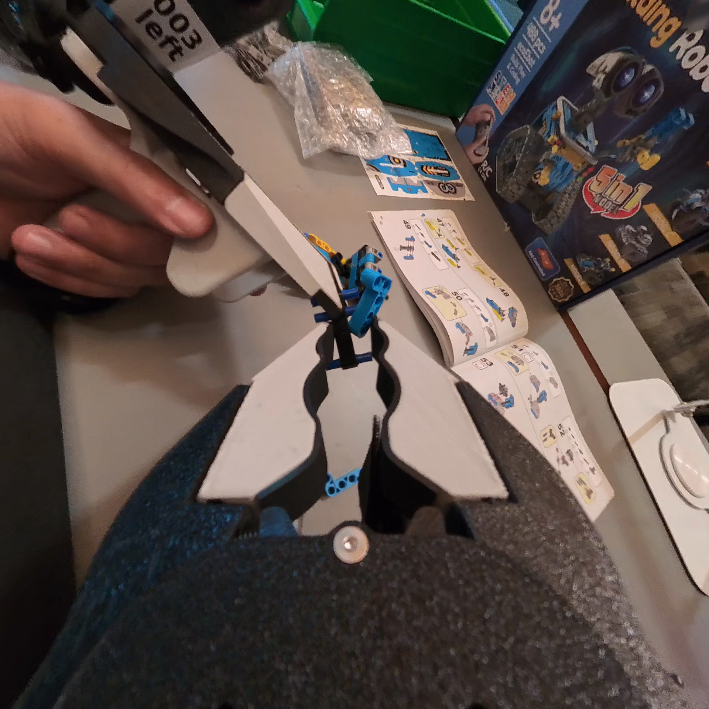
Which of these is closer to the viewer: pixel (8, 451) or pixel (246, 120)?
Pretty sure it's pixel (8, 451).
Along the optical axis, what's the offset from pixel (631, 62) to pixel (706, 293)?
by 2.452m
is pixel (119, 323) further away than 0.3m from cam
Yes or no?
no
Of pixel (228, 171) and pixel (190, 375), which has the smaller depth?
Pixel (228, 171) is nearer the lens.
